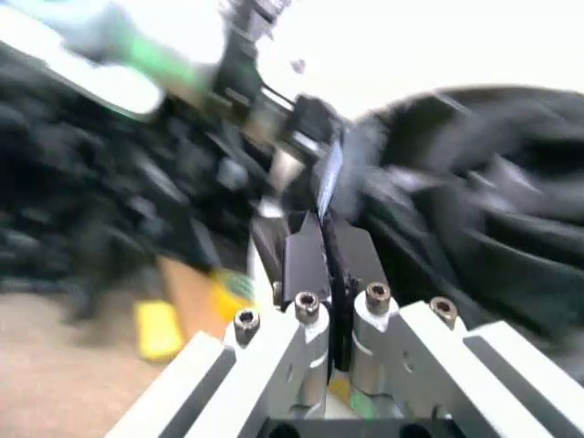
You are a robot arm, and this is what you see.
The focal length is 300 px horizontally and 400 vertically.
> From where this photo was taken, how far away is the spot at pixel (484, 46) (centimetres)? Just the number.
46
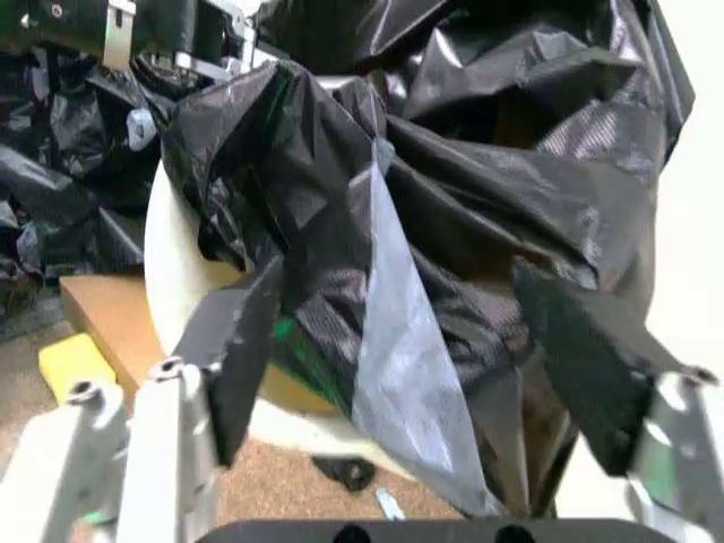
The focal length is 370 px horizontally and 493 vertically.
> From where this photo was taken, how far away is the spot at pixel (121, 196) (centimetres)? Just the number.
73
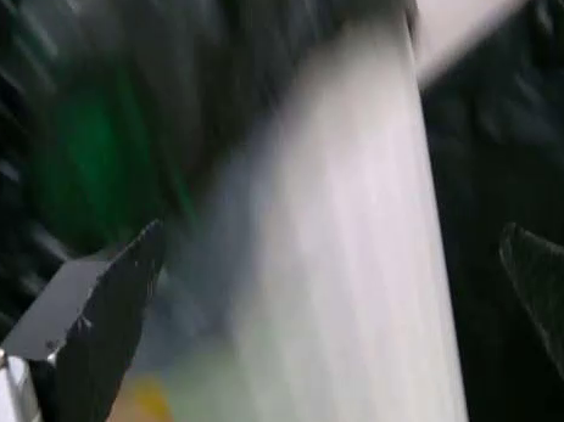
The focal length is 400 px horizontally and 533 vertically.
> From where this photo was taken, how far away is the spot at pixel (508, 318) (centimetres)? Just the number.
38
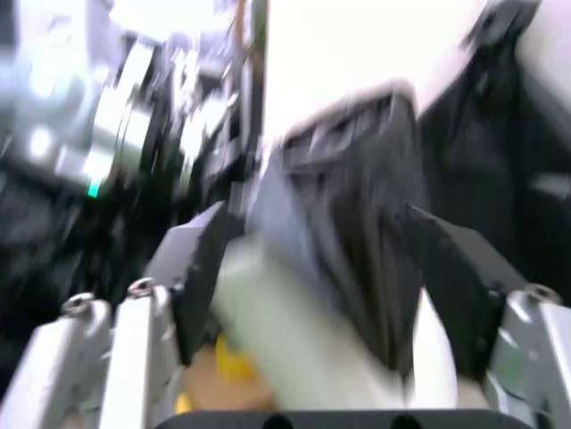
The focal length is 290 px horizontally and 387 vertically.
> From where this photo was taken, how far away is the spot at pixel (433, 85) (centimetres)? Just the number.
48
